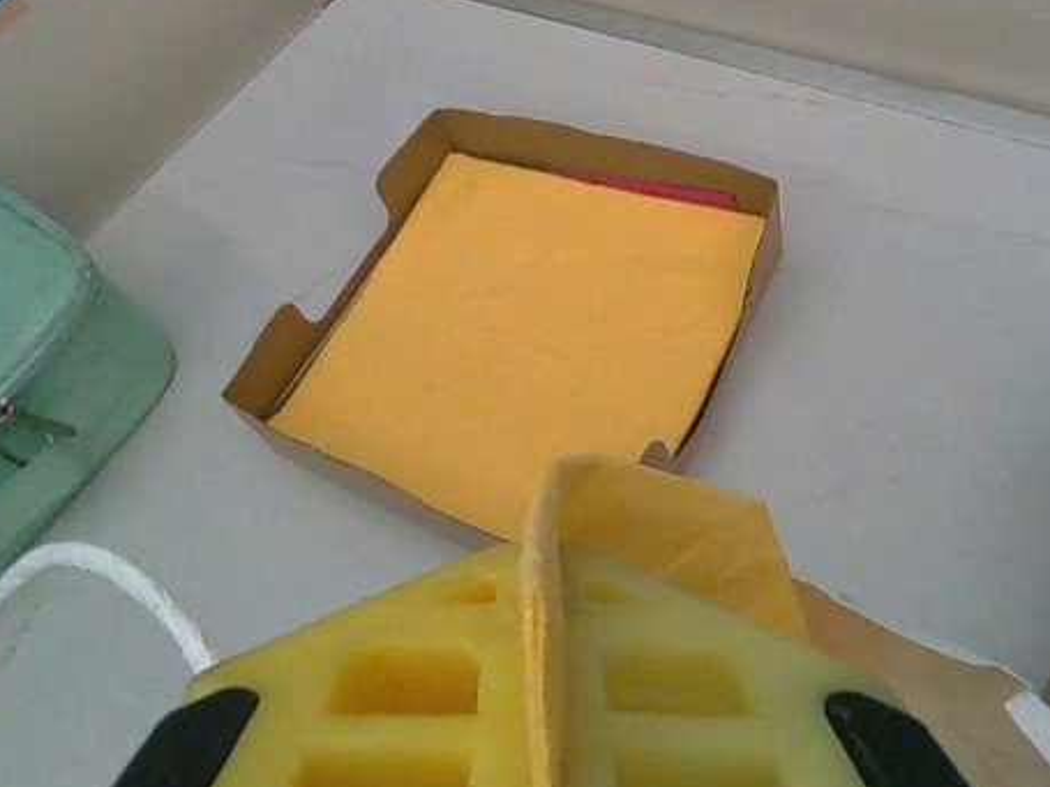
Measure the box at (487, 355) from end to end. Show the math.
Physical size ≈ 20.9 cm
Endpoints: (416, 499), (599, 134)
Size in pixels = √((599 − 416)² + (499 − 134)²) = 408 px
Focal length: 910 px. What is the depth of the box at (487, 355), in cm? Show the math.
Distance = focal length × physical size / size in pixels = 910 × 20.9 / 408 = 46.6 cm
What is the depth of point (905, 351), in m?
0.424
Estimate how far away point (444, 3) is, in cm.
68.2
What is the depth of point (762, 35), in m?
0.590
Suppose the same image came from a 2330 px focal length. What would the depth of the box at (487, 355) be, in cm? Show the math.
Distance = focal length × physical size / size in pixels = 2330 × 20.9 / 408 = 119.4 cm
